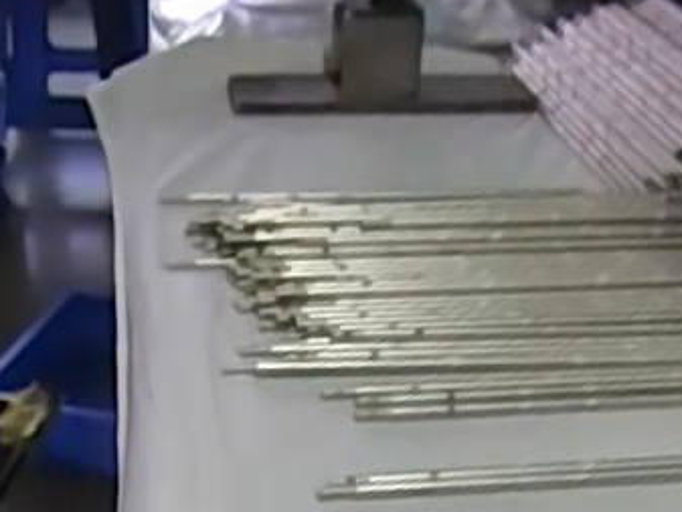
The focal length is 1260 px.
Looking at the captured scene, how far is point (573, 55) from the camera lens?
878mm

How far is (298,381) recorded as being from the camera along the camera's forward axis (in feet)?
1.866

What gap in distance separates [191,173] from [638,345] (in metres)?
0.302

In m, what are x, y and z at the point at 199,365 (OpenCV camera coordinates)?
(-0.064, 0.050, 0.571)

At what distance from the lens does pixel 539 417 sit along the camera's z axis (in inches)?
21.78

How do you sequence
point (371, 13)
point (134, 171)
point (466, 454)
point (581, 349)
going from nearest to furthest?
1. point (466, 454)
2. point (581, 349)
3. point (134, 171)
4. point (371, 13)

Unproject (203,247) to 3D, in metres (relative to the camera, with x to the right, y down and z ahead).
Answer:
(-0.073, -0.004, 0.672)

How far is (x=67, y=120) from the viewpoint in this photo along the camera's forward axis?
230.1 centimetres

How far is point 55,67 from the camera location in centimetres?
243.9

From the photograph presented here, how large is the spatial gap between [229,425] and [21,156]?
1.938 m

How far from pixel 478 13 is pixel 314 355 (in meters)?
0.514

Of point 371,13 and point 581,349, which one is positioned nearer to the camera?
point 581,349

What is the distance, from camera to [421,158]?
0.811 metres

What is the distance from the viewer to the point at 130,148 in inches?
30.09

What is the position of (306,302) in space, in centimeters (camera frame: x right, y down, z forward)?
(-1.7, 2.3, 61.8)

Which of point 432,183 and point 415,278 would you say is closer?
point 415,278

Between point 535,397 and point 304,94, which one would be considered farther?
point 304,94

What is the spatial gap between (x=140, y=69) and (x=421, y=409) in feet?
1.261

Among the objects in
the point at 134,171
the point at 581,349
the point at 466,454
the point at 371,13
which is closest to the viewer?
the point at 466,454

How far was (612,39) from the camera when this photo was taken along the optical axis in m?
0.861

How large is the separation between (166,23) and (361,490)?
575 mm

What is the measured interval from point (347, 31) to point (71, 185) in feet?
5.242

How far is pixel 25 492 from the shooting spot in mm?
1479
